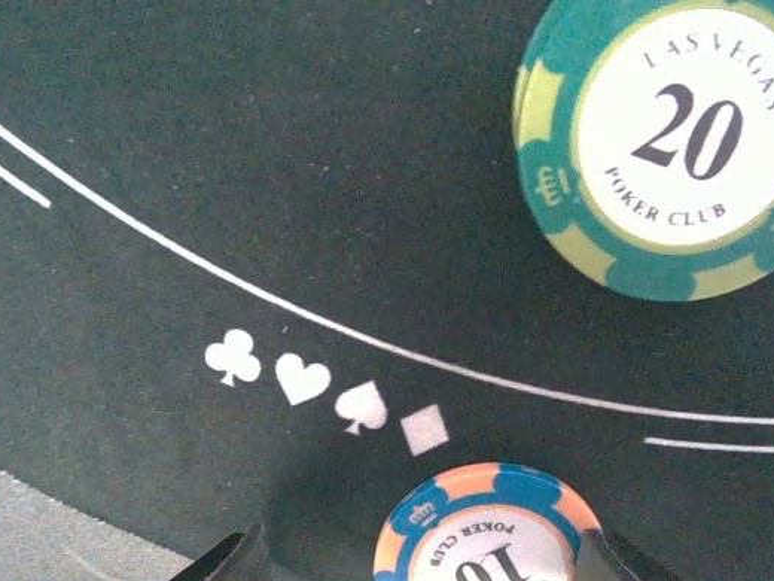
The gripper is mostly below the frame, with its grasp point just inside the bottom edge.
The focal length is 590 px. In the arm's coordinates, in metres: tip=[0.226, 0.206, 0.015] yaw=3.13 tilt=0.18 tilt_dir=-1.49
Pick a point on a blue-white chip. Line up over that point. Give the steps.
Blue-white chip: at (475, 557)
Spot straight below the gripper: (424, 555)
Gap right in the picture ≈ 0.009 m
Gap up in the picture ≈ 0.000 m
Picture right, in the arm's axes = (cos(yaw), sin(yaw)) = (cos(3.13), sin(3.13)) = (-1.000, 0.012)
Picture up, in the arm's axes = (-sin(yaw), cos(yaw)) = (-0.012, -1.000)
Move = gap right × picture right + gap up × picture up = 0.009 × (-1.000, 0.012) + 0.000 × (-0.012, -1.000) = (-0.009, 0.000) m
New position = tip + move = (0.226, 0.206) + (-0.009, 0.000) = (0.217, 0.206) m
Distance to move = √((-0.009)² + 0.000²) = 0.009 m
Lined up already (within 0.02 m)? 0.009 < 0.02, so yes
